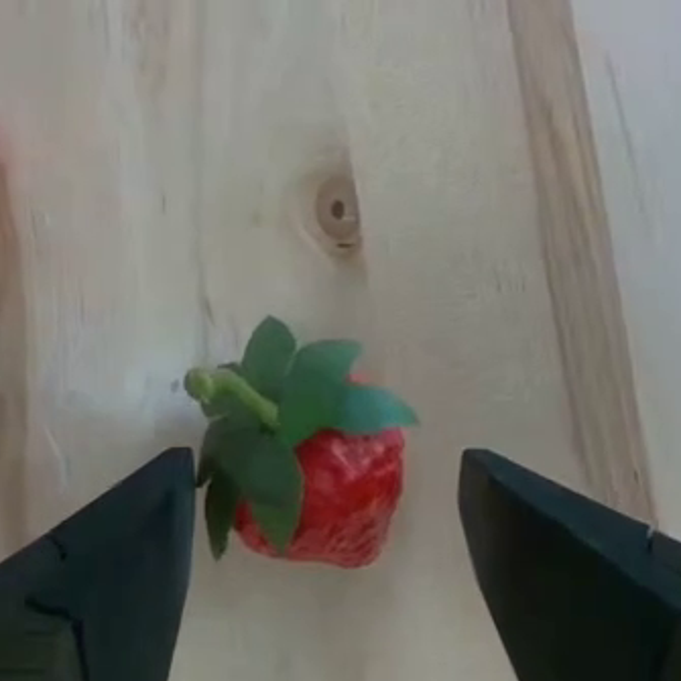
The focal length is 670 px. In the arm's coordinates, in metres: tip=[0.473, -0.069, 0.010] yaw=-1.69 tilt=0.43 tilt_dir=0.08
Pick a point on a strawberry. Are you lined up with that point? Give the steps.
Strawberry: pixel (299, 456)
Spot straight below the gripper: (345, 477)
Offset right in the image ≈ -0.007 m
Offset up in the image ≈ 0.004 m
Image right, in the arm's axes = (cos(yaw), sin(yaw)) = (cos(-1.69), sin(-1.69)) = (-0.119, -0.993)
Image up, in the arm's axes = (-sin(yaw), cos(yaw)) = (0.993, -0.119)
Move = offset right × image right + offset up × image up = -0.007 × (-0.119, -0.993) + 0.004 × (0.993, -0.119) = (0.005, 0.006) m
New position = tip + move = (0.473, -0.069) + (0.005, 0.006) = (0.478, -0.063) m
Distance to move = √(0.005² + 0.006²) = 0.008 m
Lined up (within 0.02 m)? 0.008 < 0.02, so yes
